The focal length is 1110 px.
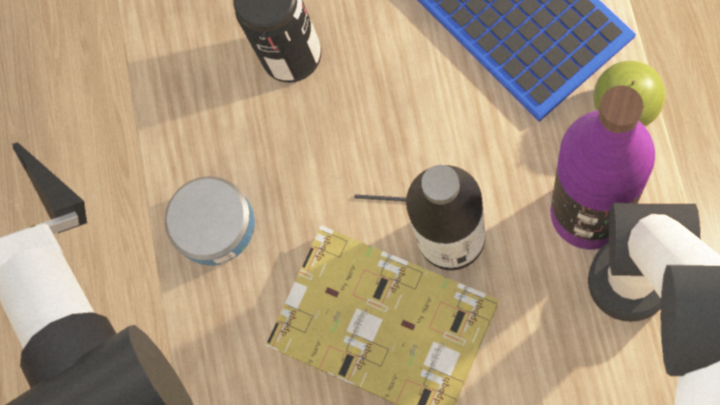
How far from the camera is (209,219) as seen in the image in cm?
107.9

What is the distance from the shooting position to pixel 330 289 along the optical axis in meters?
1.060

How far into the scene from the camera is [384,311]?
1.048 meters

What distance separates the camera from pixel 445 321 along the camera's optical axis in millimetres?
1038

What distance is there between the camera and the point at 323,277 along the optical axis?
1.064 m

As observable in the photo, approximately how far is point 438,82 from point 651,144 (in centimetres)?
29.5

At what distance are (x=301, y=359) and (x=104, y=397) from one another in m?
0.340

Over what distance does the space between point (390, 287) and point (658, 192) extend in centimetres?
27.5

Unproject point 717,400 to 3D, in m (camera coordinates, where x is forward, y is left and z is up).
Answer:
(0.549, -0.178, -0.099)

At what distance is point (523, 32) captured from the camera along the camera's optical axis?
3.633 ft

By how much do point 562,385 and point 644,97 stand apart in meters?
0.279

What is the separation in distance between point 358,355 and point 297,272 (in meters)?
0.108

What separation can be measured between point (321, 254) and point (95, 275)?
3.274 ft

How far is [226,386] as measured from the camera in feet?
3.511

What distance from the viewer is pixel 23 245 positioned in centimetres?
85.3

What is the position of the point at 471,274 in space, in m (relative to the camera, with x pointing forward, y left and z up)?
(1.068, -0.108, -0.070)

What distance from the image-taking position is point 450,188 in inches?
35.02

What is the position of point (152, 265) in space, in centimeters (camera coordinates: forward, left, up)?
(195.6, 36.6, -11.2)

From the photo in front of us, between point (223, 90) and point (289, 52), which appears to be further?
point (223, 90)
